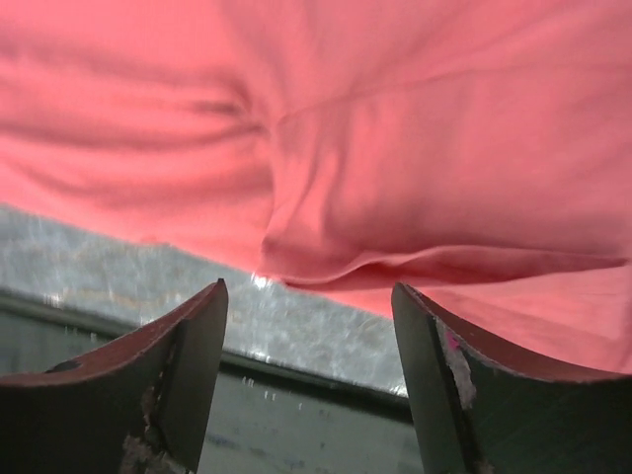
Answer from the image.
Looking through the camera, the point at (327, 257) is about 8.7 in away.
Weighing the point at (211, 355) against the point at (343, 212) for camera distance, the nearer is the point at (211, 355).
The z-distance from the camera to the point at (369, 368) is 10.1 in.
Between the point at (327, 257) and the point at (369, 368), the distance is 3.5 in.
Looking through the camera, the point at (32, 59) is about 9.7 in away.
The point at (268, 76) lies at roughly 8.5 in from the camera.
From where the picture was taken, the point at (87, 292) is about 11.6 in away.
The straight-line distance between the point at (32, 59) and the point at (211, 355) is 9.7 in.
